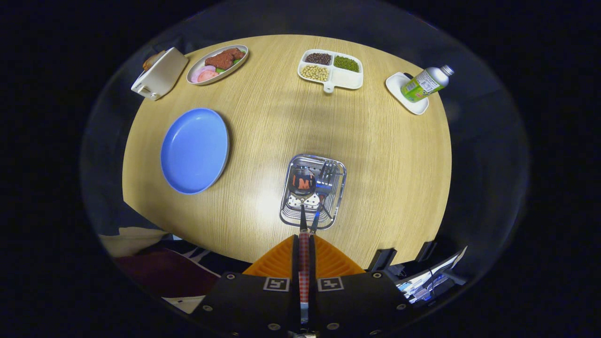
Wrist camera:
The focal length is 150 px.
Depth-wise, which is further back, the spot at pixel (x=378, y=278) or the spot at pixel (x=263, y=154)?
the spot at pixel (x=263, y=154)
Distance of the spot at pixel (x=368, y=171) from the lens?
0.272 m
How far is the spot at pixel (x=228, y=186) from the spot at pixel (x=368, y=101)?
0.352 m
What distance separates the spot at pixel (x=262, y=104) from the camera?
0.275 m
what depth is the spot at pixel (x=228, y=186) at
0.267 m
